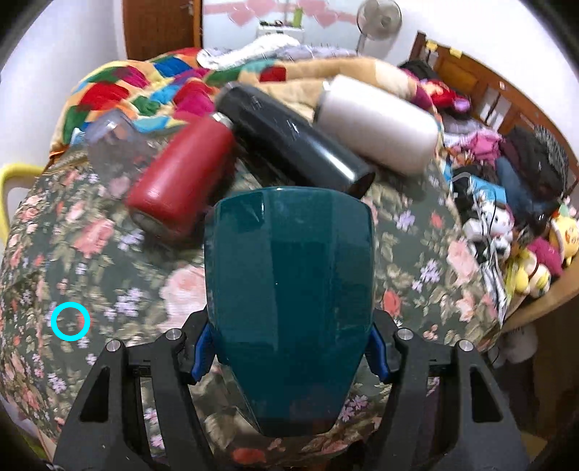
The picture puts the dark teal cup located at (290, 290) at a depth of 6.4 centimetres.
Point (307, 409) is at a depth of 6.6 centimetres.
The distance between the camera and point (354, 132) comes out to 21.3 centimetres.
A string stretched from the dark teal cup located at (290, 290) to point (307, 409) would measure 5.1 centimetres.
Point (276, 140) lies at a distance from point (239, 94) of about 8.7 centimetres.
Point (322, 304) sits 6.5 centimetres from the camera.
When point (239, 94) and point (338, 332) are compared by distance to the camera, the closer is point (338, 332).
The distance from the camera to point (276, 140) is 17.6 centimetres.
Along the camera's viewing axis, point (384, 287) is 17.0 centimetres out.
